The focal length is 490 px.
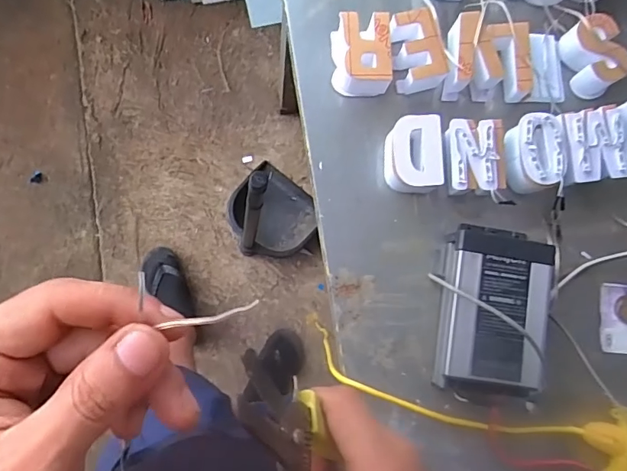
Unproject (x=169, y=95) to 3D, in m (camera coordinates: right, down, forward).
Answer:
(-0.412, -0.398, 1.408)

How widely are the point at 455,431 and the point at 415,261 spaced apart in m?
0.202

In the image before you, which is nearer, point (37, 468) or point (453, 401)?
point (37, 468)

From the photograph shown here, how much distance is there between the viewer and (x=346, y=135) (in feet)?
2.031

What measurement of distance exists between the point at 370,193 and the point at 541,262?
0.213m

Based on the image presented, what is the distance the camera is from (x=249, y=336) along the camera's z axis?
4.304ft

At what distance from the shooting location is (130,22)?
1.420 meters

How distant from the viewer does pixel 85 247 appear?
1.328 meters

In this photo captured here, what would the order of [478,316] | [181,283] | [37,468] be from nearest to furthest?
1. [37,468]
2. [478,316]
3. [181,283]

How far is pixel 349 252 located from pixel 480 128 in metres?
0.214

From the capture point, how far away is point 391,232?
595mm

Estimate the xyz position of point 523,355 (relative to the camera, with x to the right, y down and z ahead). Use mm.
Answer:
(235, 134, 551)

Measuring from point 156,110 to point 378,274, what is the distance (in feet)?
3.418

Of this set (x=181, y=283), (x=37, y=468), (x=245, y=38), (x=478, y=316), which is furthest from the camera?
(x=245, y=38)

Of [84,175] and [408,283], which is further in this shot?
[84,175]

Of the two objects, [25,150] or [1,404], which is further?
[25,150]

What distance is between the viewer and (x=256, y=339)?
4.286 feet

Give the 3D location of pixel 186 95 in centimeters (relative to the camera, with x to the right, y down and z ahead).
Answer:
(-36.4, -40.0, 141.8)

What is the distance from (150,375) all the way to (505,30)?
607 mm

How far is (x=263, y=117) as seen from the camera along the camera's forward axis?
1.411 metres

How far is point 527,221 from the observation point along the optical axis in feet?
2.016

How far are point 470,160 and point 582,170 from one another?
0.140 meters

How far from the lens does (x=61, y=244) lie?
4.393 ft
